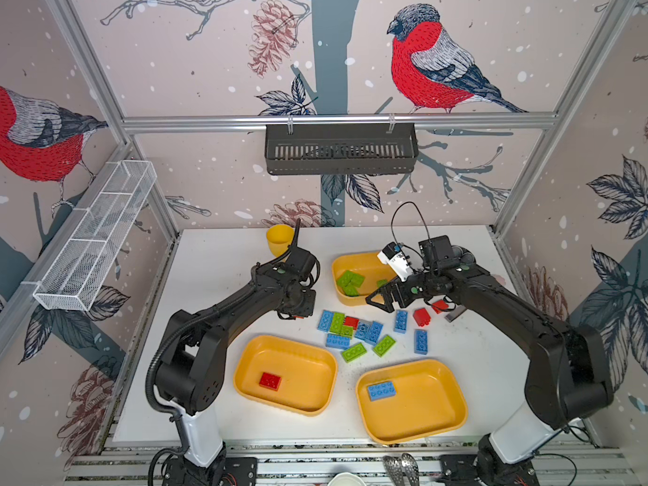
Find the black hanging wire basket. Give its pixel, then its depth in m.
(299, 149), 1.103 m
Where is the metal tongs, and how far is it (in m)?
(404, 469), 0.704 m
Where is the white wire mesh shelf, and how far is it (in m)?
(70, 282), 0.712 m
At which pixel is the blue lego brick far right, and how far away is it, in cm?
(420, 335), 95.6 cm
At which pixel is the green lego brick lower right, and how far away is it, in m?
(385, 343), 0.950 m
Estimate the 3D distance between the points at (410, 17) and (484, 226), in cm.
75.5
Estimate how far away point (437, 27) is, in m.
0.826
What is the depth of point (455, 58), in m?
0.871
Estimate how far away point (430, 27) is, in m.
0.826
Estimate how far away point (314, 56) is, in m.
0.875
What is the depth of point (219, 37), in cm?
83.5
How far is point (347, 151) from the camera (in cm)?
109.6
